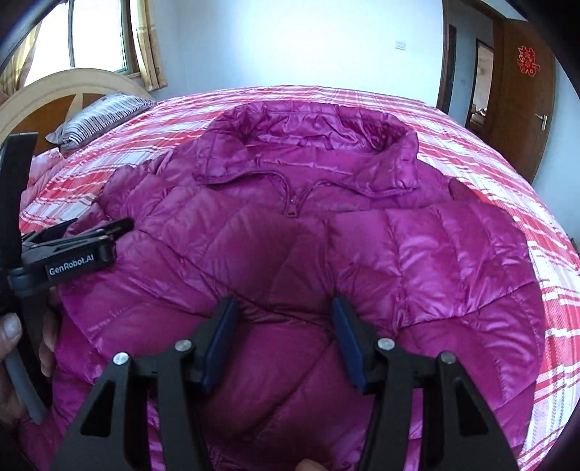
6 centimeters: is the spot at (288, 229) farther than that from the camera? yes
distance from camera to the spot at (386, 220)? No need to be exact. 14 centimeters
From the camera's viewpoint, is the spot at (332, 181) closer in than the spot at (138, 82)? yes
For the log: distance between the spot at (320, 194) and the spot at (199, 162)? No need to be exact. 12 centimeters
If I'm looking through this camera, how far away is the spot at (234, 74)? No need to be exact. 153 centimeters
